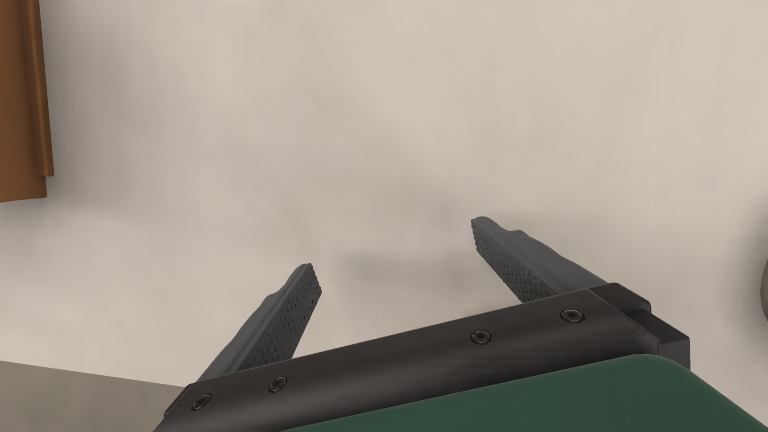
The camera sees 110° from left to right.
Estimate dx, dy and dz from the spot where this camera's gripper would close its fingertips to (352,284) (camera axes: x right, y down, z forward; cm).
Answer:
(-3.3, 3.0, 4.5)

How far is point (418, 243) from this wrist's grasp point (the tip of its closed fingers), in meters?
0.042

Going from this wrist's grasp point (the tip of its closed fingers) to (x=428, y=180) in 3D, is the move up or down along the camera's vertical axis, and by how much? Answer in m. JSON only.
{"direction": "up", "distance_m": 0.055}

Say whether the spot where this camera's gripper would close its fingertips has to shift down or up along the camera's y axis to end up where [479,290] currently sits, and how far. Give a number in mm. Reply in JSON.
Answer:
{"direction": "down", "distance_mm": 35}

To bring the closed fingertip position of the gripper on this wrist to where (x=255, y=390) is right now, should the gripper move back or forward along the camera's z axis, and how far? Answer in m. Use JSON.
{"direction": "back", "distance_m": 0.117}

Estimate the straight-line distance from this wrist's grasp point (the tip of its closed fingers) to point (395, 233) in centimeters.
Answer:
3.6

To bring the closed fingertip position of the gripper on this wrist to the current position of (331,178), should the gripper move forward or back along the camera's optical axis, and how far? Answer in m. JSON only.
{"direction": "forward", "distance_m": 0.023}

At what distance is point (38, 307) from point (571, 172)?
463 millimetres

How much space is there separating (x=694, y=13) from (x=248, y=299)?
0.385 metres

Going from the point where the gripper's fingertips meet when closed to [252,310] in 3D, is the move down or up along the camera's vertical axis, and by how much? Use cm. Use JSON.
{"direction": "down", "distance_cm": 5.5}

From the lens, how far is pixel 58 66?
0.623 ft

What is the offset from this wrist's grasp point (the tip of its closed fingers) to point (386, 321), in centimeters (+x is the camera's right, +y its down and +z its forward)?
(-0.4, 6.5, 5.3)

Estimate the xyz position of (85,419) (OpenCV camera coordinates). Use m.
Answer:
(-1.440, 0.982, 1.299)

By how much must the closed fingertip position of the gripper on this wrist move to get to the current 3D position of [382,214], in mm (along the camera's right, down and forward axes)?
(-8, -29, 29)

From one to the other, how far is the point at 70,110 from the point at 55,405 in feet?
6.484

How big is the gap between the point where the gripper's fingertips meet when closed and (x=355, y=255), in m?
0.049

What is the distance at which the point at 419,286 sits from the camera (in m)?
0.228

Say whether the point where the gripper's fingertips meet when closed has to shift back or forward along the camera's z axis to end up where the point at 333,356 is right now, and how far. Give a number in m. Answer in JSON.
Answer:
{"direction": "back", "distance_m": 0.113}

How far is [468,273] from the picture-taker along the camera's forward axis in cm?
22.4

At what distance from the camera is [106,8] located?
0.593ft
